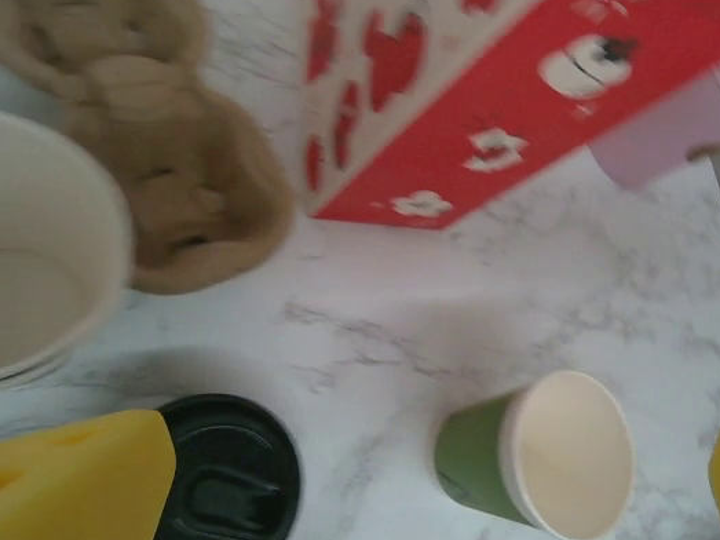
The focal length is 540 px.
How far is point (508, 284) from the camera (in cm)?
43.8
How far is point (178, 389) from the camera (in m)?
0.29
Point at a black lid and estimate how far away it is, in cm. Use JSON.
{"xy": [233, 502], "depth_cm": 23.4}
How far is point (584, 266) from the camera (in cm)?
49.3
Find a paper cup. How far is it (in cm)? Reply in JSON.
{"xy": [64, 222], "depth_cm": 20.3}
